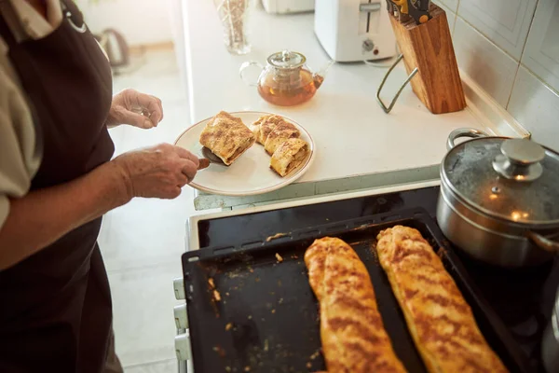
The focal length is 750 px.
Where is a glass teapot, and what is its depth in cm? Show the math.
Position in the image: (286, 78)
Endpoints: (240, 75), (323, 80)
Span in pixels = sqrt((323 - 240)**2 + (80 - 75)**2) = 83 px
Physical span ~ 17.8 cm
Depth = focal length * physical span / span in pixels = 750 * 17.8 / 83 = 160.8 cm
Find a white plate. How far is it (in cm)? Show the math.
Position in the image: (244, 165)
Endpoints: (175, 143), (309, 165)
Span in pixels = sqrt((309 - 175)**2 + (165 - 143)**2) = 136 px
Physical span ~ 25.5 cm
Depth = focal length * physical span / span in pixels = 750 * 25.5 / 136 = 140.6 cm
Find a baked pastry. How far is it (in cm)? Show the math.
Position in the image: (226, 137)
Endpoints: (206, 126), (249, 147)
Span in pixels = sqrt((249 - 206)**2 + (147 - 126)**2) = 48 px
Physical span ~ 9.1 cm
Depth = focal length * physical span / span in pixels = 750 * 9.1 / 48 = 142.2 cm
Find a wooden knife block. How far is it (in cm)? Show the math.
Position in the image: (431, 62)
Endpoints: (412, 20), (448, 112)
Span in pixels = sqrt((448 - 412)**2 + (112 - 20)**2) = 99 px
Physical span ~ 20.2 cm
Depth = focal length * physical span / span in pixels = 750 * 20.2 / 99 = 153.0 cm
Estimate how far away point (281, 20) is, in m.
2.05
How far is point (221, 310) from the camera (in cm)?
114.9
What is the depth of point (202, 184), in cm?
138.6
